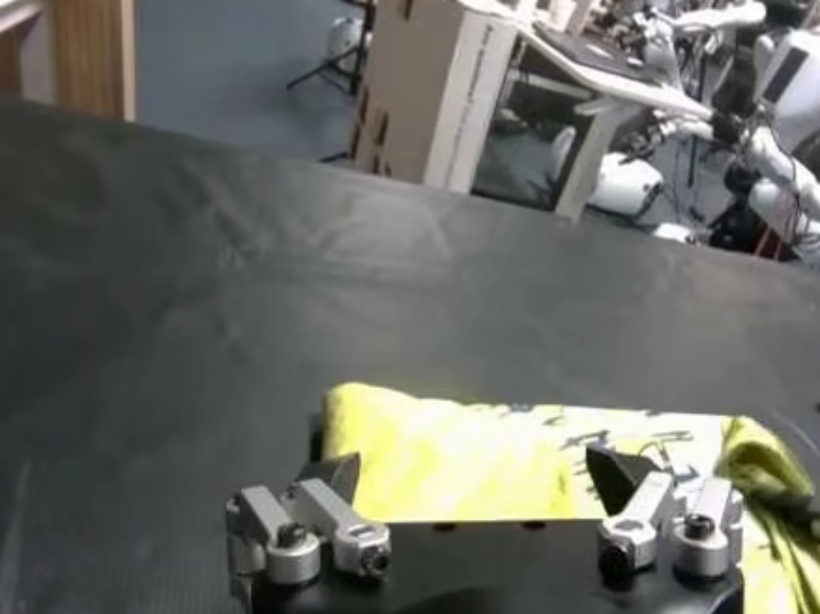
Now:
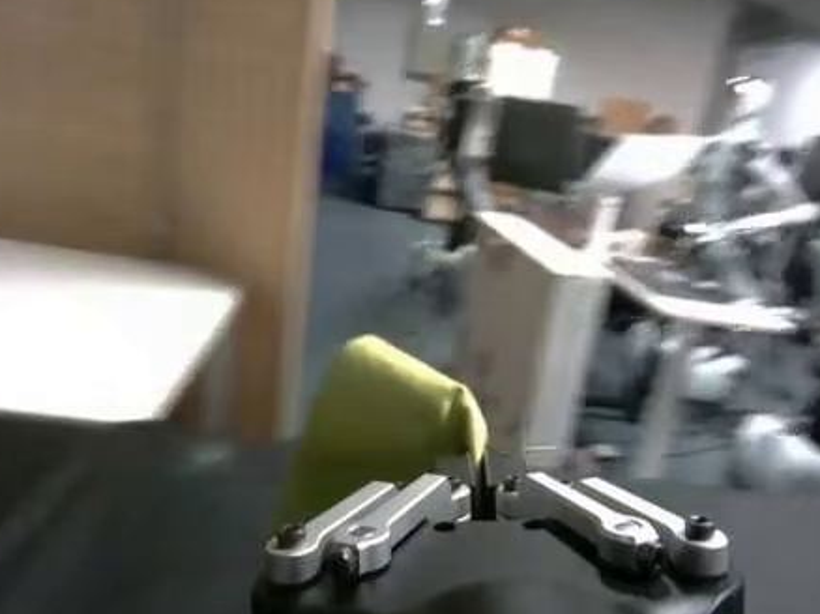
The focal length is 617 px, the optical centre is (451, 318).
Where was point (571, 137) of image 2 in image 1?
out of view
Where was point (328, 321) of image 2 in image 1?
[229, 96]
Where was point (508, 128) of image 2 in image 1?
out of view
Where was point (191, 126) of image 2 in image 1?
out of view
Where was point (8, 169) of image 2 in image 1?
out of view
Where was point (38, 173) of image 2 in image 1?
out of view
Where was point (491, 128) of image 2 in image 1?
out of view
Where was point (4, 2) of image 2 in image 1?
out of view
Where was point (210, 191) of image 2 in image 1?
out of view
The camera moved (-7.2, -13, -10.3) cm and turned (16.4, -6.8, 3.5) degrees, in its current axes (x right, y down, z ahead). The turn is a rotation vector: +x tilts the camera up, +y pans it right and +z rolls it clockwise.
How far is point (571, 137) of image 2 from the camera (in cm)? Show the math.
Match in image 1: out of view, so can't triangulate
Depth by eye ≈ 220.3 cm
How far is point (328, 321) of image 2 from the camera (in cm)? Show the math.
Match in image 1: (229, 96)
Lens distortion: small
Without the rotation = (229, 96) rotated by (-16.4, 6.8, -3.5) degrees = (312, 296)
Shift in y = 296 - 321 = -25 px
Pixels from centre = 296 - 318 = -22 px
Depth = (focal length · move down - pixels from centre · move ahead) / shift = (617 · (-13) - (-22) · (-10.3)) / (-25) = (-8021 - 226.6) / (-25) = -8247.6 / (-25) = 329.9 cm
